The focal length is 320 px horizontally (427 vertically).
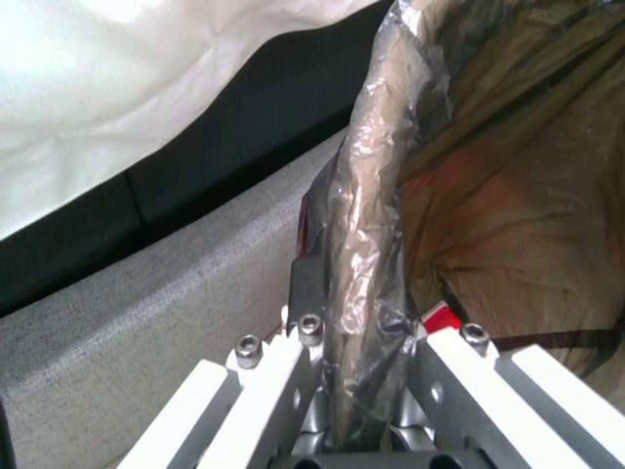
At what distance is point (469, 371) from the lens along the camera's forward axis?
0.078m

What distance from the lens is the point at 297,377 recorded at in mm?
87

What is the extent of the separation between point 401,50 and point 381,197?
0.039 meters

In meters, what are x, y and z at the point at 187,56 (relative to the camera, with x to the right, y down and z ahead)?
(-0.072, -0.079, 0.185)

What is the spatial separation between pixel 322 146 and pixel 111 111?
196 millimetres

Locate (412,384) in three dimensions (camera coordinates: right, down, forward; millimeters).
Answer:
(30, 33, 97)

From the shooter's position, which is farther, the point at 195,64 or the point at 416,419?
the point at 195,64

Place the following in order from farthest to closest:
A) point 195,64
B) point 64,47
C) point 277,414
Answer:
point 195,64, point 64,47, point 277,414

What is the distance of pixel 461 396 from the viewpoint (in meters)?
0.075

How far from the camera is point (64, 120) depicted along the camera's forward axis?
0.155 m

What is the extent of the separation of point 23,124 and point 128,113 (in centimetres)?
4.5

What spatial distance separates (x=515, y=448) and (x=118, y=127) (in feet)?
0.659

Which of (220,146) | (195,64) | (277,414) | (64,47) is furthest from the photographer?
(220,146)

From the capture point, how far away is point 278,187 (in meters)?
0.296

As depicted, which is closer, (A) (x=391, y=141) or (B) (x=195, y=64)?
(A) (x=391, y=141)

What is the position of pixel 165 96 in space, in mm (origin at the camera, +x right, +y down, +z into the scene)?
(-85, -62, 186)

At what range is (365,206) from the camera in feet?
0.320

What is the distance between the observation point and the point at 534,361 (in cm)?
8.1

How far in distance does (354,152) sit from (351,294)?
0.034 metres

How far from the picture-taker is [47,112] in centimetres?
14.8

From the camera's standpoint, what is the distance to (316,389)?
3.81 inches

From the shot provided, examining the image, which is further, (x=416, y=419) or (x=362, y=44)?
(x=362, y=44)

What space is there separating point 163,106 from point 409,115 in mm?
147
